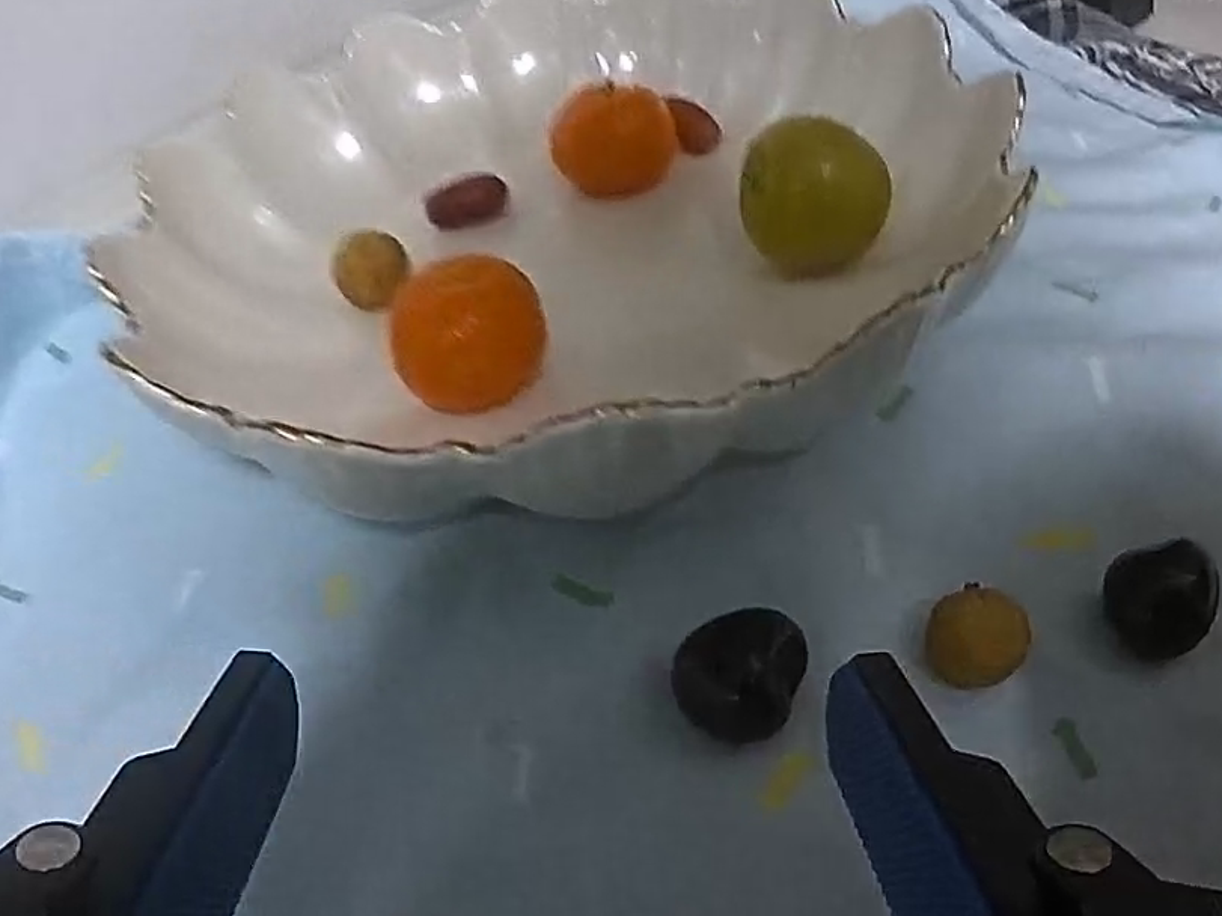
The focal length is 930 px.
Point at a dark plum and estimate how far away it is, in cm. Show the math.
Location: (740, 672)
Edges: (711, 738), (761, 607)
Size in pixels = sqrt((761 - 711)^2 + (738 - 607)^2) = 140 px
Actual size ≈ 2.9 cm
Depth = focal length * actual size / size in pixels = 930 * 2.9 / 140 = 19.3 cm
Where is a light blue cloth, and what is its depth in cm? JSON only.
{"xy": [510, 907], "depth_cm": 16.5}
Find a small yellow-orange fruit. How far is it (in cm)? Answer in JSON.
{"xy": [977, 635], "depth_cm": 17.7}
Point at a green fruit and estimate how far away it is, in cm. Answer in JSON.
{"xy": [814, 196], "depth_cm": 25.8}
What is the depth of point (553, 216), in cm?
33.5
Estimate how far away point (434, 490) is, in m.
0.191
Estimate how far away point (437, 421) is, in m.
0.259
